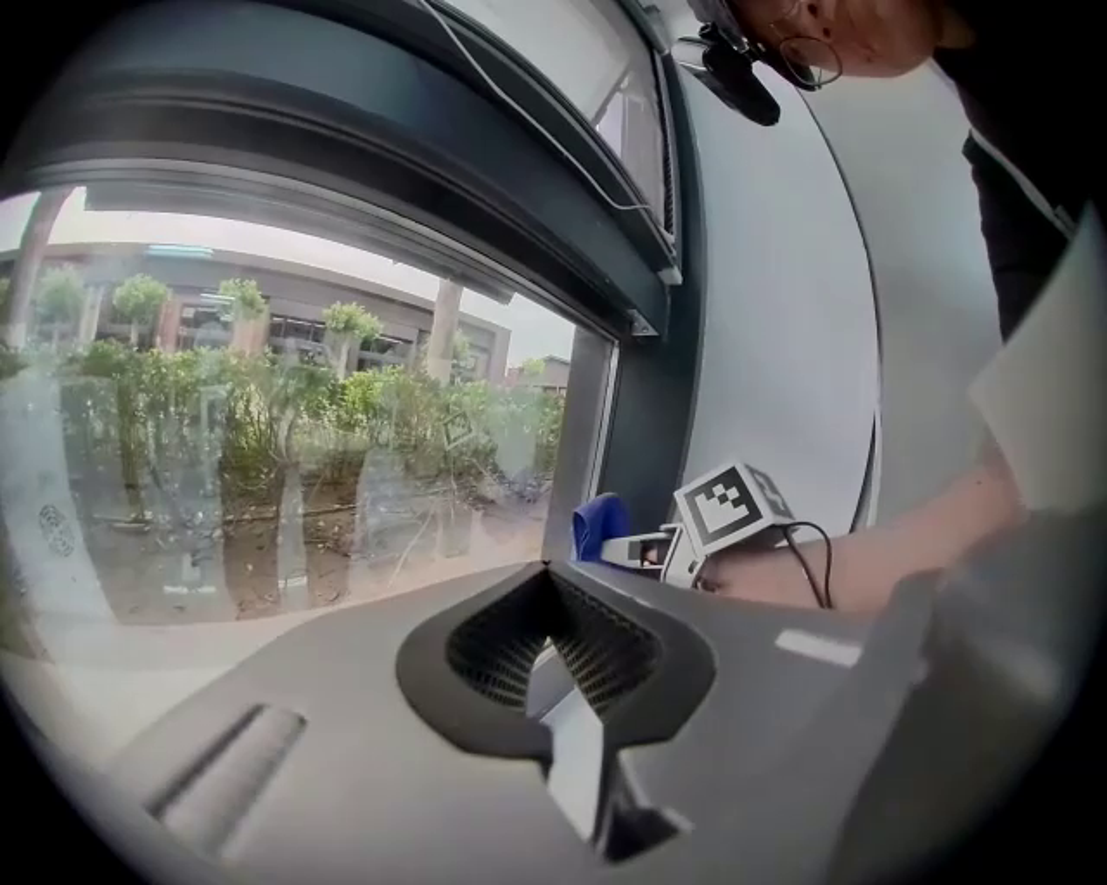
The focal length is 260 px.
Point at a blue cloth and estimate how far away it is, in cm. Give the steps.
Location: (597, 521)
Endpoints: (601, 495), (601, 552)
Span in the image = 552 - 495 = 57 px
Real span: about 6.8 cm
Distance = focal length * real span / span in the image = 260 * 6.8 / 57 = 31.0 cm
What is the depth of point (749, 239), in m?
0.28
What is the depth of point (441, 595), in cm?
7.6
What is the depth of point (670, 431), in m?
0.35
